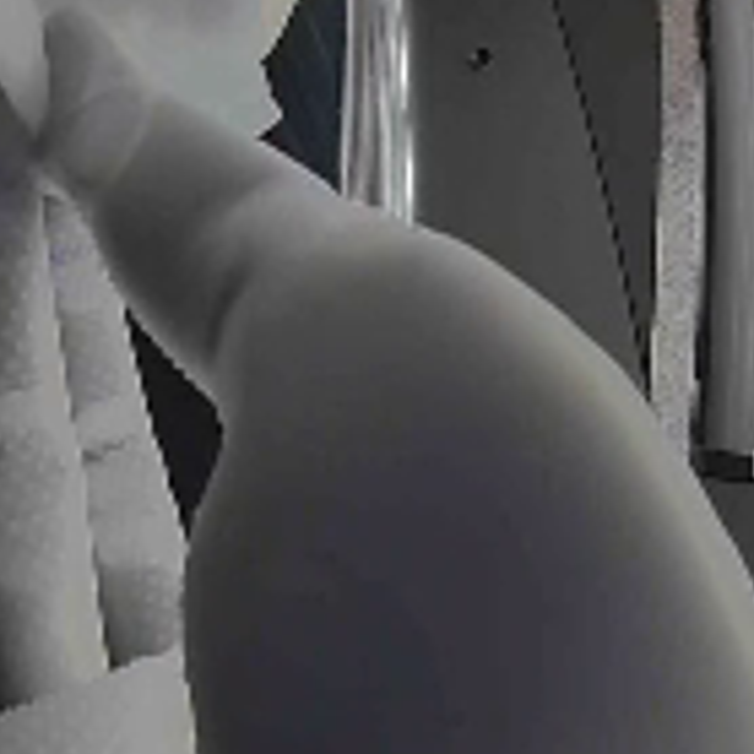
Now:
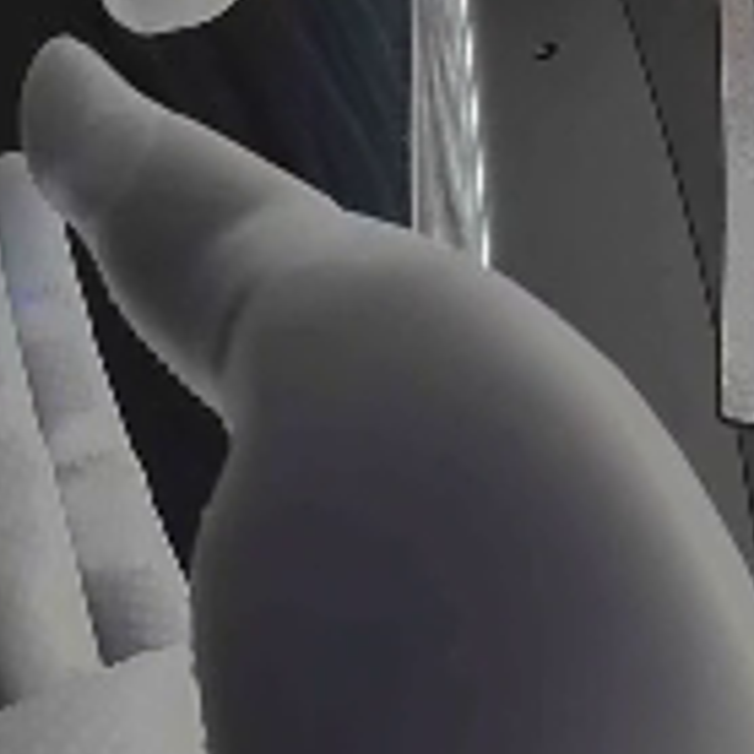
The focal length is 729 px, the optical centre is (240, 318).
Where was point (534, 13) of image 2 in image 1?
[469, 21]
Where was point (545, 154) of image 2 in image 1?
[475, 163]
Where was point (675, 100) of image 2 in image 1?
[607, 117]
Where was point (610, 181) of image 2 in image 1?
[539, 195]
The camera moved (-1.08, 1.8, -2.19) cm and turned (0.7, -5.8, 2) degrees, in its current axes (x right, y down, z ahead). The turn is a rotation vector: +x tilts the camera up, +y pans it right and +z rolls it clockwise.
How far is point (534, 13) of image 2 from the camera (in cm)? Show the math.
Match in image 1: (469, 21)
Lens distortion: too large to triangulate
Estimated depth ≈ 204.7 cm
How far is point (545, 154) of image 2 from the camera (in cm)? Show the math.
Match in image 1: (475, 163)
Lens distortion: too large to triangulate
Estimated depth ≈ 178.1 cm
